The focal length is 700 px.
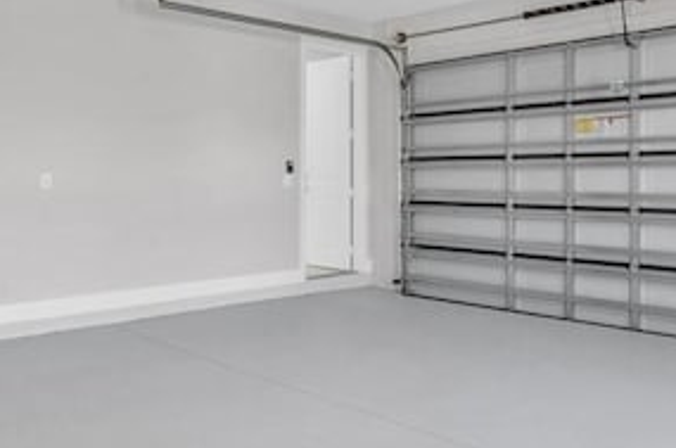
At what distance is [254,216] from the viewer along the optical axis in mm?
6546

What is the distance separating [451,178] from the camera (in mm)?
6628

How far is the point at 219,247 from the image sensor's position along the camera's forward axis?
628 centimetres

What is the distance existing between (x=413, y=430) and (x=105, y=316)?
3.09 metres

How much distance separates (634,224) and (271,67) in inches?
136

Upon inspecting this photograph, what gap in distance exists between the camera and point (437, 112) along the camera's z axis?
21.9ft

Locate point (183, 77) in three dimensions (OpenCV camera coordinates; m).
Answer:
(-1.32, -1.27, 5.93)

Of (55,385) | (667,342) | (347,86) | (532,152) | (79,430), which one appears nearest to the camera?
(79,430)

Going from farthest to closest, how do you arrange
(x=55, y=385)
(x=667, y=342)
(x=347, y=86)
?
(x=347, y=86) > (x=667, y=342) > (x=55, y=385)

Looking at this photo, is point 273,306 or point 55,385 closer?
point 55,385

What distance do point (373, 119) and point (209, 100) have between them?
192cm

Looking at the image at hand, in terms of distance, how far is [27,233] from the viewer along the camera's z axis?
506cm

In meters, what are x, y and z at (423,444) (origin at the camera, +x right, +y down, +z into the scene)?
(0.36, 0.92, 3.04)

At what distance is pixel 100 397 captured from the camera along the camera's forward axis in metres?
3.66

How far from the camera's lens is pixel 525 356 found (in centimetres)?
456

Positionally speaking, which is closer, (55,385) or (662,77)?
(55,385)

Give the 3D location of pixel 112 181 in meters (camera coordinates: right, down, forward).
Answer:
(-1.78, -0.35, 5.53)

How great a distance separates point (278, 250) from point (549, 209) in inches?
98.8

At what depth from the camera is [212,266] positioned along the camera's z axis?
20.5ft

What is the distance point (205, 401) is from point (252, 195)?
313 centimetres

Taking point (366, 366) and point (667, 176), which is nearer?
point (366, 366)

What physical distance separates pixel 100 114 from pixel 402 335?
2.85 metres

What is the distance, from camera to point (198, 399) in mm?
3639
